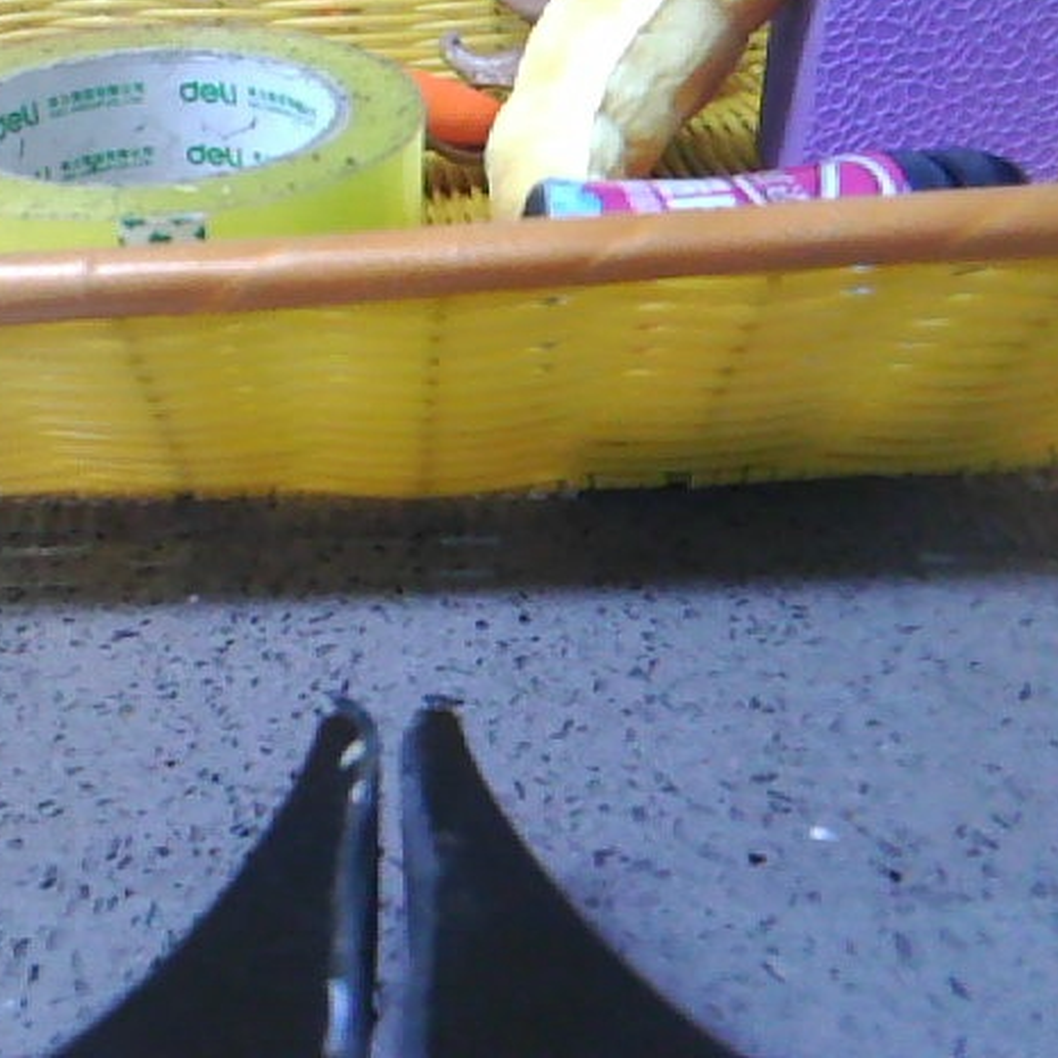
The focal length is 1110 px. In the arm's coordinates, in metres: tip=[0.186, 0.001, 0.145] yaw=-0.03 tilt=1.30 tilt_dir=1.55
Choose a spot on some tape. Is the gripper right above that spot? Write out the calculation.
Tape: at (144, 137)
Where the gripper would land: (397, 984)
Error right in the picture: about -0.052 m
Error up in the picture: about 0.190 m
Picture right, in the arm's axes = (cos(yaw), sin(yaw)) = (cos(-0.03), sin(-0.03)) = (1.000, -0.030)
Picture up, in the arm's axes = (-sin(yaw), cos(yaw)) = (0.030, 1.000)
Move = error right * picture right + error up * picture up = -0.052 * (1.000, -0.030) + 0.190 * (0.030, 1.000) = (-0.046, 0.192) m
New position = tip + move = (0.186, 0.001) + (-0.046, 0.192) = (0.140, 0.193) m
Length of the move = sqrt((-0.046)^2 + 0.192^2) = 0.197 m
Lined up (within 0.02 m)? 0.197 >= 0.02, so no
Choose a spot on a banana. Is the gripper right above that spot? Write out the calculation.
Banana: at (617, 83)
Where the gripper would land: (397, 984)
Error right in the picture: about 0.062 m
Error up in the picture: about 0.198 m
Picture right, in the arm's axes = (cos(yaw), sin(yaw)) = (cos(-0.03), sin(-0.03)) = (1.000, -0.030)
Picture up, in the arm's axes = (-sin(yaw), cos(yaw)) = (0.030, 1.000)
Move = error right * picture right + error up * picture up = 0.062 * (1.000, -0.030) + 0.198 * (0.030, 1.000) = (0.068, 0.196) m
New position = tip + move = (0.186, 0.001) + (0.068, 0.196) = (0.254, 0.197) m
Length of the move = sqrt(0.068^2 + 0.196^2) = 0.207 m
Lined up (within 0.02 m)? 0.207 >= 0.02, so no
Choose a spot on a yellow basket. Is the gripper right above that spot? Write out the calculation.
Yellow basket: at (324, 401)
Where the gripper would land: (397, 984)
Error right in the picture: about -0.007 m
Error up in the picture: about 0.069 m
Picture right, in the arm's axes = (cos(yaw), sin(yaw)) = (cos(-0.03), sin(-0.03)) = (1.000, -0.030)
Picture up, in the arm's axes = (-sin(yaw), cos(yaw)) = (0.030, 1.000)
Move = error right * picture right + error up * picture up = -0.007 * (1.000, -0.030) + 0.069 * (0.030, 1.000) = (-0.005, 0.069) m
New position = tip + move = (0.186, 0.001) + (-0.005, 0.069) = (0.181, 0.070) m
Length of the move = sqrt((-0.005)^2 + 0.069^2) = 0.069 m
Lined up (within 0.02 m)? 0.069 >= 0.02, so no
